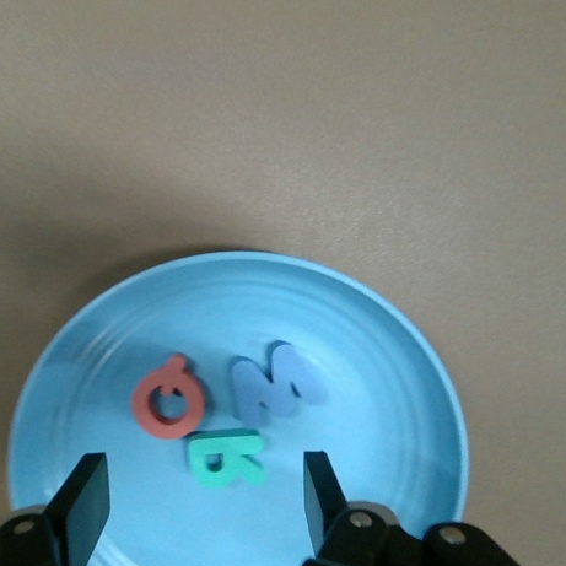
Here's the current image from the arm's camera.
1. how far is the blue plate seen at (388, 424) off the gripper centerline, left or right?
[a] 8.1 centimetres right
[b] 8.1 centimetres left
a
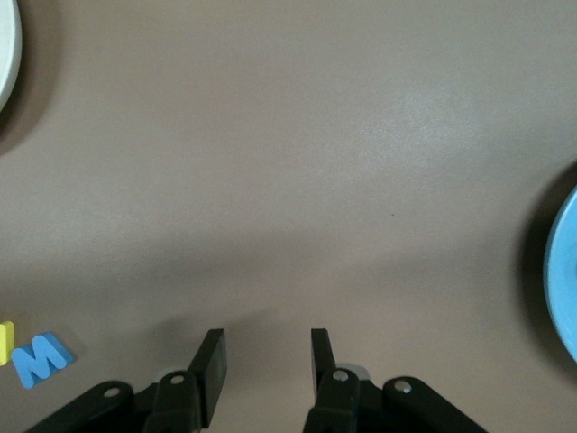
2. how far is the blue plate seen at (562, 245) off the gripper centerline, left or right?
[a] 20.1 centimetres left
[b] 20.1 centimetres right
b
